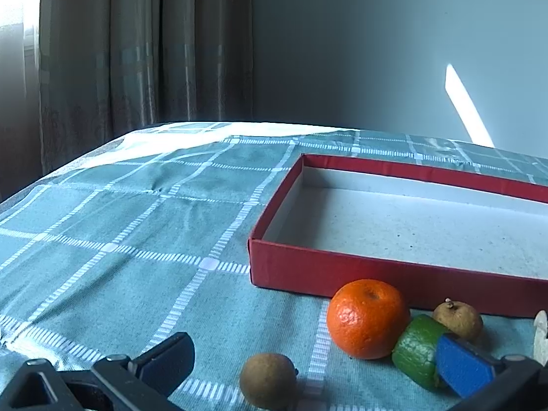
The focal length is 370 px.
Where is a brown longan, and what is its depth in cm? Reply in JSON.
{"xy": [269, 381], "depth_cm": 14.8}
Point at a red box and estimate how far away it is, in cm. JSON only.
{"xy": [425, 284], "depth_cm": 20.9}
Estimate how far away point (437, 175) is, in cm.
36.7
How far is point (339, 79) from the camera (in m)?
1.174
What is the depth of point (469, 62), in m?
0.983
